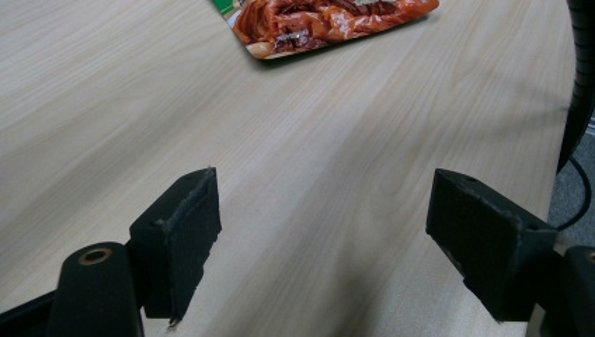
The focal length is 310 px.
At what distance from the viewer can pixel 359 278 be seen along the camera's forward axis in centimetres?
13.1

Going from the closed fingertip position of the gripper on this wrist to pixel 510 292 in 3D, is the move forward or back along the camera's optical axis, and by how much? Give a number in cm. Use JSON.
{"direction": "back", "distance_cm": 4.4}

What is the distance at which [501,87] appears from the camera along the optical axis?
0.20 metres

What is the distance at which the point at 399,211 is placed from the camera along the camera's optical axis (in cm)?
14.9

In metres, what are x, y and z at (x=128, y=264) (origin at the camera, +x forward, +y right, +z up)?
(0.061, -0.034, -0.019)

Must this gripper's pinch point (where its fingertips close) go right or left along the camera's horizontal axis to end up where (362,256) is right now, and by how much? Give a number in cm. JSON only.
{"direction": "right", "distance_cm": 2.0}

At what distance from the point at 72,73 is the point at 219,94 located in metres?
0.12

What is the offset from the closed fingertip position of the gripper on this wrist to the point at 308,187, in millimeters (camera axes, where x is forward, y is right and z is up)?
(45, -4, -2)

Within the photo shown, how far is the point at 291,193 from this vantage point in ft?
0.51

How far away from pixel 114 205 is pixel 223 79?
0.11 m

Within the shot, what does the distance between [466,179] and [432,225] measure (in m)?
0.02

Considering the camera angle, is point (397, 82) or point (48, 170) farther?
point (397, 82)

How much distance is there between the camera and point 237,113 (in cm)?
19.1

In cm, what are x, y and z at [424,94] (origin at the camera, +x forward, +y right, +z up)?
(19.6, 8.2, 4.8)

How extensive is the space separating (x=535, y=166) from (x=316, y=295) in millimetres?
137

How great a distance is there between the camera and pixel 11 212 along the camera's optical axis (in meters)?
0.15

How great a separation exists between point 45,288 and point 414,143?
19.3cm

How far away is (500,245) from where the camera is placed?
7.0 centimetres

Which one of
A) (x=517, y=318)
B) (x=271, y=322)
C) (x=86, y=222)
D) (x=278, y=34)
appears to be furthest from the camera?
(x=278, y=34)

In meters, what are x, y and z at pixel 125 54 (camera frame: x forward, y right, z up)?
(0.232, -0.132, 0.088)

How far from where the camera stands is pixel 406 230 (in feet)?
0.47

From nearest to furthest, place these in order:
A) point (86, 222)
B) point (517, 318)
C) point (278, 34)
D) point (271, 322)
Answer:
point (517, 318), point (271, 322), point (86, 222), point (278, 34)

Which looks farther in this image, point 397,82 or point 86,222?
point 397,82

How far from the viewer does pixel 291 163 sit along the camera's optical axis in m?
0.17

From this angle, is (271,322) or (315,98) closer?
(271,322)

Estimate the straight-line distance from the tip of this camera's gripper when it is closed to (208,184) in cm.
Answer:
4.3

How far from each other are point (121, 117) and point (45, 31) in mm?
143
